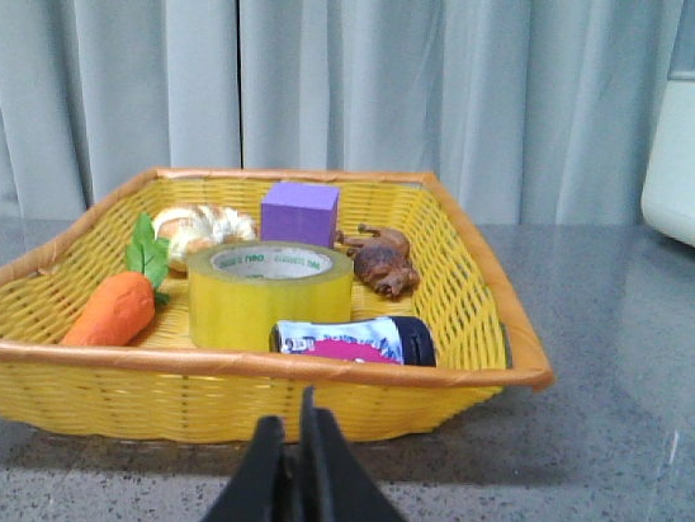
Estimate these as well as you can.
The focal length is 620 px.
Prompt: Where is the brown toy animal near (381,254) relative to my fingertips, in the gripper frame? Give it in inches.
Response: 2.7 in right; 2.9 in down; 14.4 in forward

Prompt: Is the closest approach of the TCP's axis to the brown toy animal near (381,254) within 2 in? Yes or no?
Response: No

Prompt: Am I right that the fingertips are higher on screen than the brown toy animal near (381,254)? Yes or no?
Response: No

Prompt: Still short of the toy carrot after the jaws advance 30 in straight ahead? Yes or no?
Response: No

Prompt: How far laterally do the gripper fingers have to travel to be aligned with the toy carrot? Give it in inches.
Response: 4.3 in left

